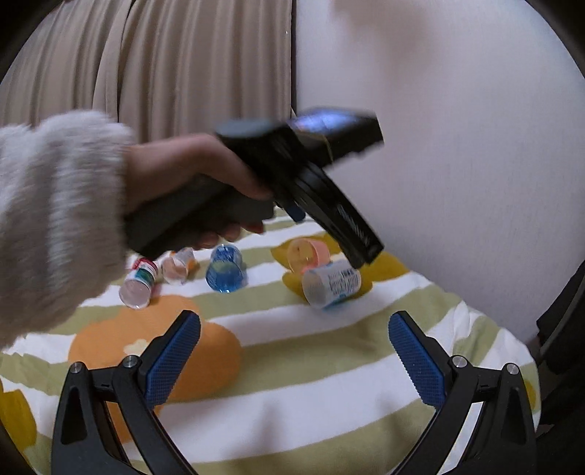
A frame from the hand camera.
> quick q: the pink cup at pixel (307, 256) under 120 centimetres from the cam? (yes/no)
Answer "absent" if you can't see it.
yes
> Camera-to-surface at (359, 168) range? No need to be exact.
Roughly 71 centimetres.
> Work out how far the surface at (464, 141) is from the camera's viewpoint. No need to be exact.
It's roughly 35 centimetres from the lens.
